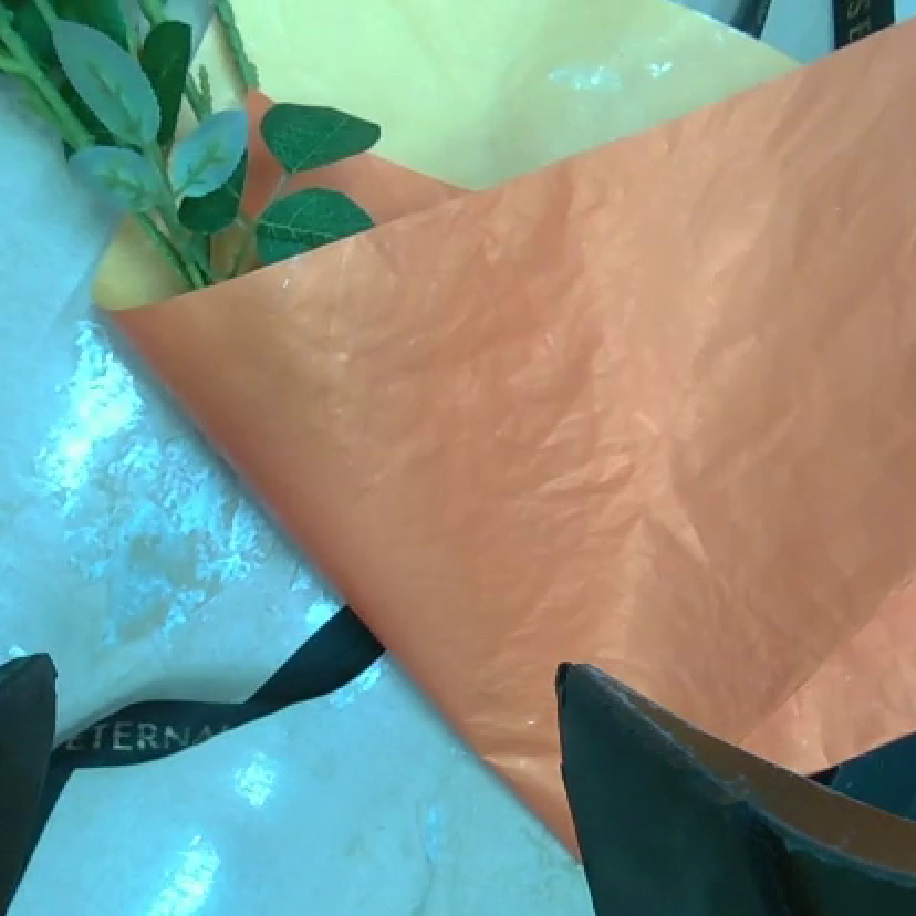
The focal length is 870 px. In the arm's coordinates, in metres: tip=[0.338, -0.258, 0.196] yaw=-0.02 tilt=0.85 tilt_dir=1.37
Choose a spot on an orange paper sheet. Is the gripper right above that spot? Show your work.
Orange paper sheet: at (673, 410)
Going straight down, the gripper lands at: (226, 594)
Gap right in the image ~ 0.151 m
Gap up in the image ~ 0.067 m
Image right, in the arm's axes = (cos(yaw), sin(yaw)) = (cos(-0.02), sin(-0.02)) = (1.000, -0.020)
Image up, in the arm's axes = (-sin(yaw), cos(yaw)) = (0.020, 1.000)
Move = gap right * image right + gap up * image up = 0.151 * (1.000, -0.020) + 0.067 * (0.020, 1.000) = (0.152, 0.064) m
Target = tip + move = (0.338, -0.258) + (0.152, 0.064) = (0.490, -0.194) m
Distance to move = sqrt(0.152**2 + 0.064**2) = 0.165 m
Lined up (within 0.02 m)? 0.165 >= 0.02, so no
